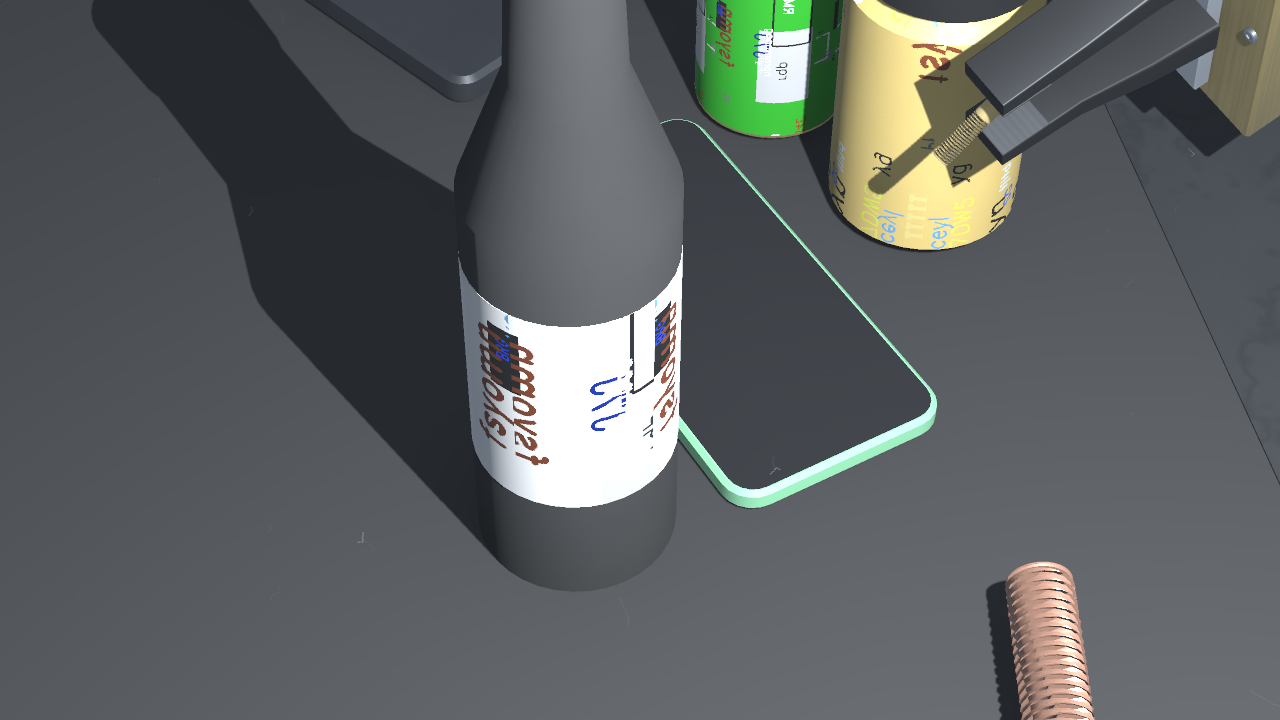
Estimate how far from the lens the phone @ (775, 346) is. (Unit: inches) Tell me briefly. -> It's about 29.9 inches away.
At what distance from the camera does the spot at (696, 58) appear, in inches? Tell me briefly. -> Close to 32.9 inches.
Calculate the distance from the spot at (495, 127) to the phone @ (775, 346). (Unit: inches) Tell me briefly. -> That's roughly 7.5 inches.
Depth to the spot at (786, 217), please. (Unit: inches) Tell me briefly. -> Approximately 31.9 inches.
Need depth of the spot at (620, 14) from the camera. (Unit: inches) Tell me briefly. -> I'd estimate 22.6 inches.
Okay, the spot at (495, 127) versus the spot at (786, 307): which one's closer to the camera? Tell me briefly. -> Closer: the spot at (495, 127)
